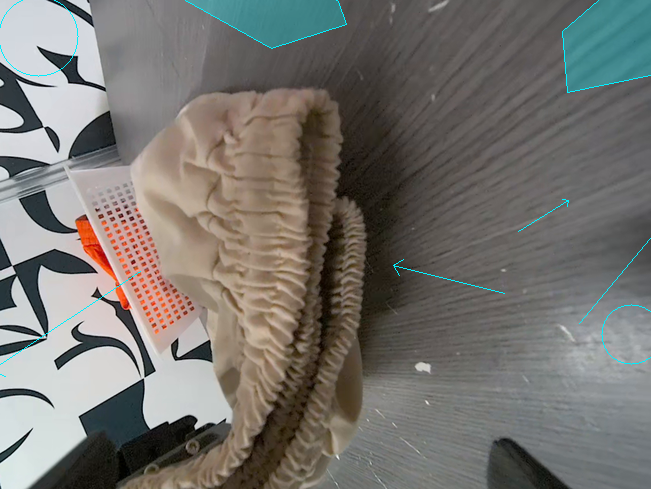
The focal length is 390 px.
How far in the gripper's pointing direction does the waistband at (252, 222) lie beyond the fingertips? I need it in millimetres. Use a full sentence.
The remaining forward travel before the fingers are even with the waistband at (252, 222) is 58 millimeters.
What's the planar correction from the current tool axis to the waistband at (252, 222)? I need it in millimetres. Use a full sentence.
For the TCP to aim directly at the waistband at (252, 222), the required in-plane correction is 15 millimeters left and 32 millimeters up.
